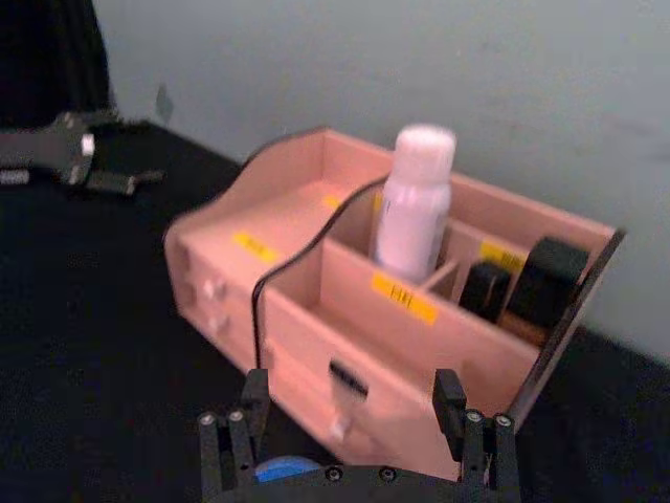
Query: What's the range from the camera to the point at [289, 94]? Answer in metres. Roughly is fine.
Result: about 0.56 metres
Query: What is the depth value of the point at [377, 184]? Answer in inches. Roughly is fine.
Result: about 13 inches
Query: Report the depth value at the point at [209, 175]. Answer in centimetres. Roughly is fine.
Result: about 64 centimetres
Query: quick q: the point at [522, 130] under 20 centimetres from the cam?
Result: no
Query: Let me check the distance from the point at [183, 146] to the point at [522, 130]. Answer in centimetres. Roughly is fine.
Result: about 58 centimetres
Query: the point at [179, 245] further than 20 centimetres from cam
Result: yes
